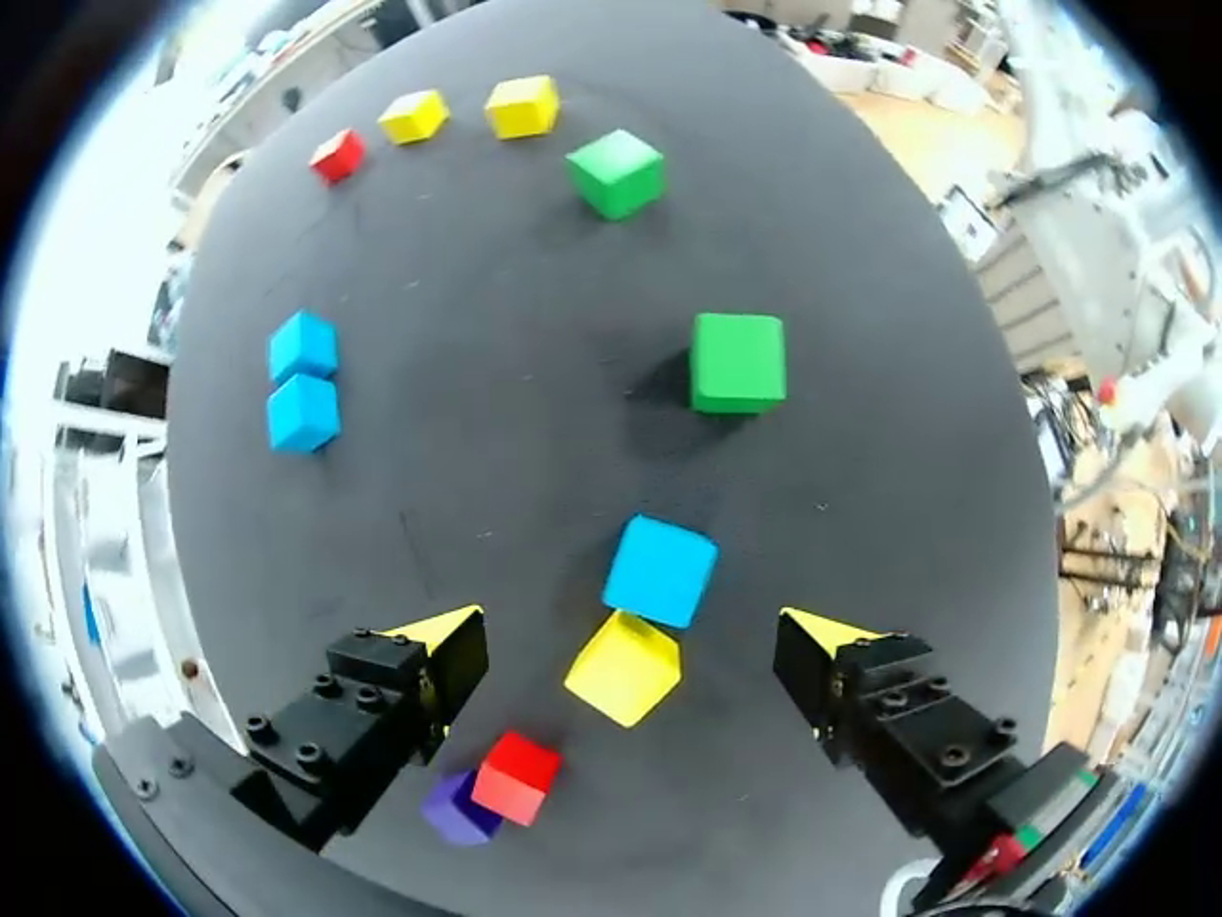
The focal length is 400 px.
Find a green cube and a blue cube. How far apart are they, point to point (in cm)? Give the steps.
Green cube: at (736, 348), depth: about 12.7 cm
Blue cube: at (663, 562), depth: about 12.6 cm
Gap in the image plane: about 7.4 cm
Depth gap = 12.7 - 12.6 = 0.1 cm
Total distance = sqrt(gap in the image plane^2 + depth gap^2) = sqrt(7.4^2 + 0.1^2) = 7.4 cm
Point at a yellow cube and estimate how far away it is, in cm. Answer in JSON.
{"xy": [625, 669], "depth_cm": 12.4}
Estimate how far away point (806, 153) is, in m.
0.16
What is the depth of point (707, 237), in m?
0.16
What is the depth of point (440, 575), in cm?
16.3
